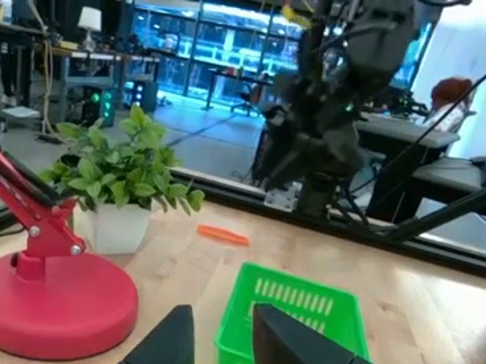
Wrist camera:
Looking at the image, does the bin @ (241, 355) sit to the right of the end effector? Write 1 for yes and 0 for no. 1
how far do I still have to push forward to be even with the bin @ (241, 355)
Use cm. 15.4 cm from the fingertips.
